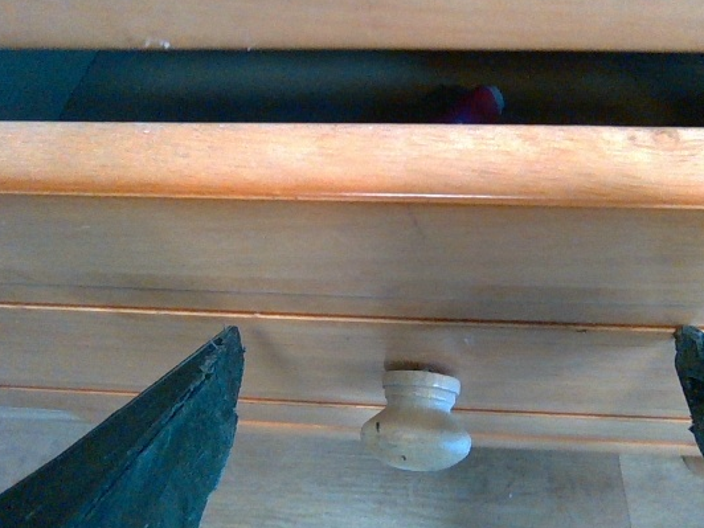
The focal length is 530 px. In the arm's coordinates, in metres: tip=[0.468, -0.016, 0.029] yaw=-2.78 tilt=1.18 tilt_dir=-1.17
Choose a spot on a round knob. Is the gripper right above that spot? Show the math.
Round knob: pixel (416, 421)
Where the gripper would land: (449, 341)
Offset right in the picture ≈ -0.008 m
Offset up in the picture ≈ -0.008 m
Picture right, in the arm's axes = (cos(yaw), sin(yaw)) = (cos(-2.78), sin(-2.78)) = (-0.935, -0.354)
Picture up, in the arm's axes = (-sin(yaw), cos(yaw)) = (0.354, -0.935)
Move = offset right × picture right + offset up × picture up = -0.008 × (-0.935, -0.354) + (-0.008) × (0.354, -0.935) = (0.005, 0.010) m
Goal = tip + move = (0.468, -0.016) + (0.005, 0.010) = (0.473, -0.006) m
Distance to move = √(0.005² + 0.010²) = 0.011 m
Lined up (within 0.02 m)? 0.011 < 0.02, so yes
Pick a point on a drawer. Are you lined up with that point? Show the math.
Drawer: pixel (408, 163)
Where the gripper would land: (449, 341)
Offset right in the picture ≈ -0.005 m
Offset up in the picture ≈ 0.004 m
Picture right, in the arm's axes = (cos(yaw), sin(yaw)) = (cos(-2.78), sin(-2.78)) = (-0.935, -0.354)
Picture up, in the arm's axes = (-sin(yaw), cos(yaw)) = (0.354, -0.935)
Move = offset right × picture right + offset up × picture up = -0.005 × (-0.935, -0.354) + 0.004 × (0.354, -0.935) = (0.006, -0.002) m
Goal = tip + move = (0.468, -0.016) + (0.006, -0.002) = (0.474, -0.018) m
Distance to move = √(0.006² + (-0.002)²) = 0.006 m
Lined up (within 0.02 m)? 0.006 < 0.02, so yes
